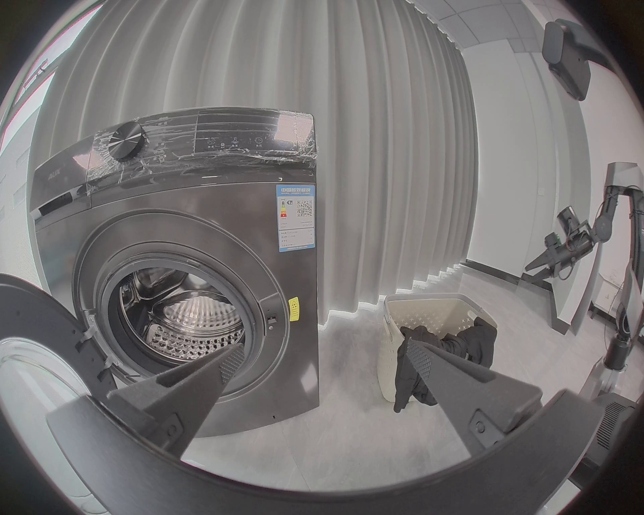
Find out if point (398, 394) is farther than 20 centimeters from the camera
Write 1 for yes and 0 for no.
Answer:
1
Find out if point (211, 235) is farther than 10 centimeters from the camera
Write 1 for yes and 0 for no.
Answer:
1
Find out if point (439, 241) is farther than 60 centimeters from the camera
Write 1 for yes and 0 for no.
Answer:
1
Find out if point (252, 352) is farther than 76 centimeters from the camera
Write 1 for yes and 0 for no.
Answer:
0
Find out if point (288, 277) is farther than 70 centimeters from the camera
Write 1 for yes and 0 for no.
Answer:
0
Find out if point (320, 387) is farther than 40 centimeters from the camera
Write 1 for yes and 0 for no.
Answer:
1
